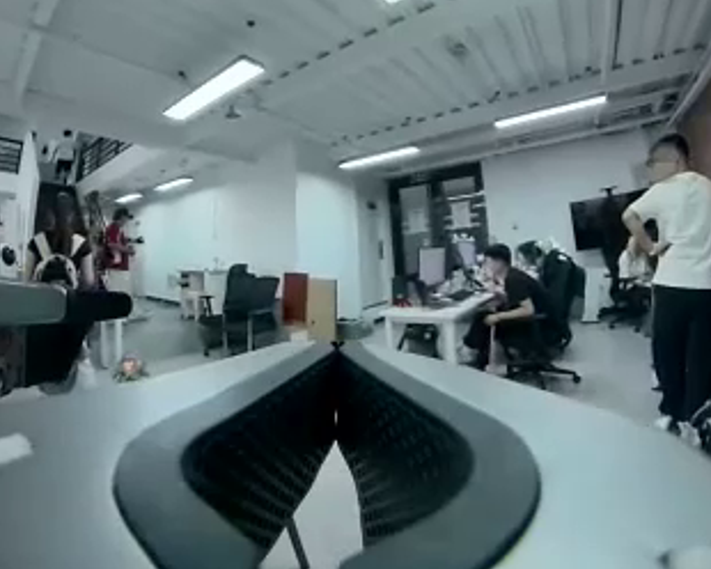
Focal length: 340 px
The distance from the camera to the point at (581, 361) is 331.4 centimetres.
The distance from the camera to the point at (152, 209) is 579.3 centimetres.
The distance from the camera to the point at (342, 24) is 209.2 centimetres.
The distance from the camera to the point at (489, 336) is 298.8 centimetres.
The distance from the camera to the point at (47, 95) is 259.6 centimetres.
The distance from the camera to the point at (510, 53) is 258.6 centimetres.
